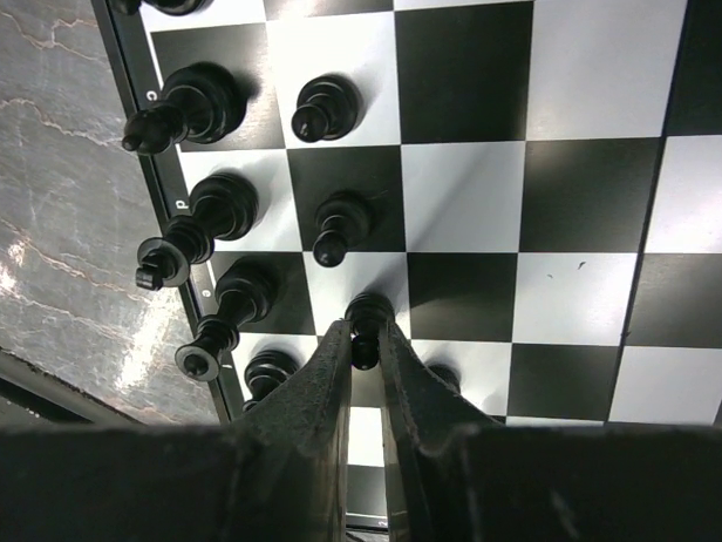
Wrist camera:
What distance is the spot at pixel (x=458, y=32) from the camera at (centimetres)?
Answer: About 11.7 cm.
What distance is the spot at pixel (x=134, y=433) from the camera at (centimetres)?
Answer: About 3.5 cm.
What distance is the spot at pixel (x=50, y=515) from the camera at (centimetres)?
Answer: About 3.1 cm.
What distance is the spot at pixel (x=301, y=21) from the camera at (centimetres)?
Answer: About 12.2 cm.
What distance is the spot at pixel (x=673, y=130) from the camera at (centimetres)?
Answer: About 11.9 cm.
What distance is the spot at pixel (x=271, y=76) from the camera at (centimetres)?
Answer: About 13.0 cm.
